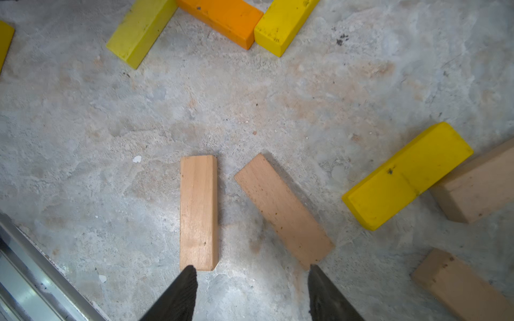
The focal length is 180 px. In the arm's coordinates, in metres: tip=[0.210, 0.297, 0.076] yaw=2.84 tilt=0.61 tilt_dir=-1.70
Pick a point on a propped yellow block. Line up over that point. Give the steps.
Propped yellow block: pixel (282, 20)
Spot straight below the gripper: (258, 242)
Offset right in the picture ≈ 0.022 m
Offset up in the picture ≈ 0.182 m
Picture right, in the arm's axes = (cos(yaw), sin(yaw)) = (cos(2.84), sin(2.84)) = (-0.955, 0.297)
Picture up, in the arm's axes = (-sin(yaw), cos(yaw)) = (-0.297, -0.955)
Move = offset right × picture right + offset up × picture up = 0.022 × (-0.955, 0.297) + 0.182 × (-0.297, -0.955) = (-0.075, -0.167) m
Target = tip + move = (0.210, 0.297) + (-0.075, -0.167) = (0.135, 0.130) m
Distance to move = √((-0.075)² + (-0.167)²) = 0.183 m
Lined up before the move (within 0.02 m)? 0.183 ≥ 0.02, so no
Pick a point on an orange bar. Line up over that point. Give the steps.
Orange bar: pixel (231, 17)
Spot straight below the gripper: (258, 242)
Offset right in the picture ≈ -0.024 m
Offset up in the picture ≈ 0.189 m
Picture right, in the arm's axes = (cos(yaw), sin(yaw)) = (cos(2.84), sin(2.84)) = (-0.955, 0.297)
Picture up, in the arm's axes = (-sin(yaw), cos(yaw)) = (-0.297, -0.955)
Move = offset right × picture right + offset up × picture up = -0.024 × (-0.955, 0.297) + 0.189 × (-0.297, -0.955) = (-0.033, -0.188) m
Target = tip + move = (0.210, 0.297) + (-0.033, -0.188) = (0.177, 0.109) m
Distance to move = √((-0.033)² + (-0.188)²) = 0.191 m
Lined up before the move (within 0.02 m)? 0.191 ≥ 0.02, so no
